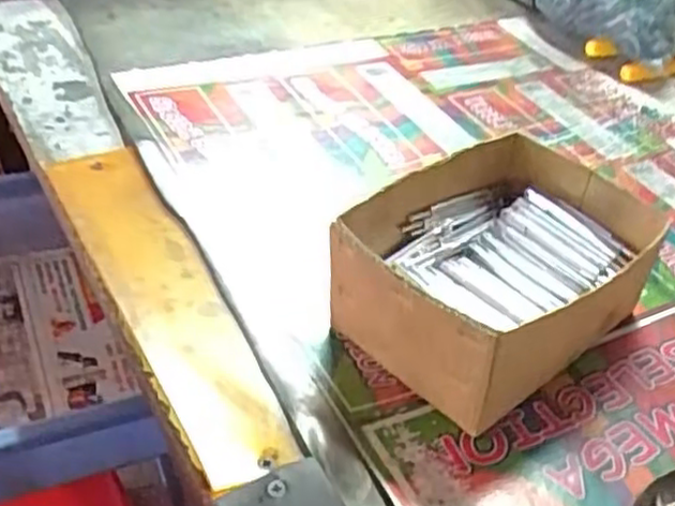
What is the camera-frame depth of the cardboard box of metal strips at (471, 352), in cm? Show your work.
Edge pixels: (368, 357), (596, 173)
Physical span parallel to the image plane ≈ 16.0 cm
Span in the image = sqrt((596 - 368)^2 + (357 - 173)^2) = 293 px
Focal length ≈ 770 px
Distance = focal length * physical span / span in the image = 770 * 16.0 / 293 = 42.0 cm
